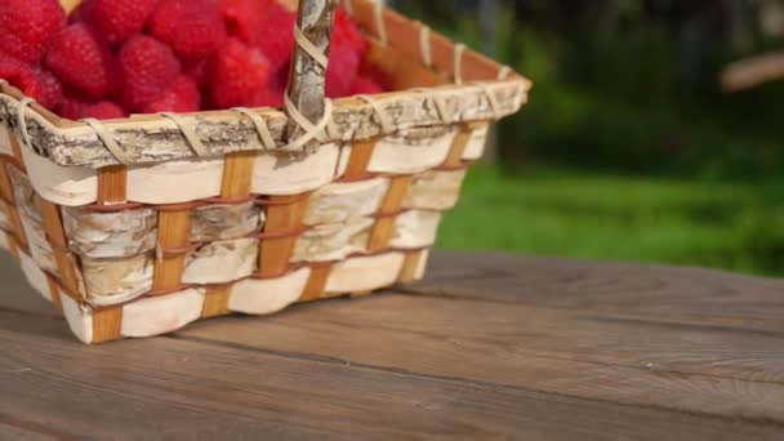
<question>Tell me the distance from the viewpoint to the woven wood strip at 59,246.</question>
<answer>approx. 18.6 in</answer>
